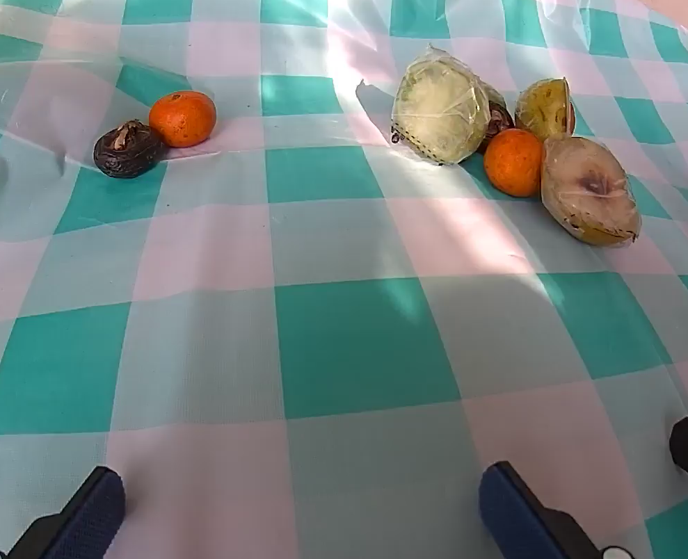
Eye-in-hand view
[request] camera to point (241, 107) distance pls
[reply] 290 mm
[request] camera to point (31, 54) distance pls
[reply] 190 mm
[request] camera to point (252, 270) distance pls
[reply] 167 mm
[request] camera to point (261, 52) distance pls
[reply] 308 mm
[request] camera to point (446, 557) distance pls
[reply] 94 mm
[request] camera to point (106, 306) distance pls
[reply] 149 mm
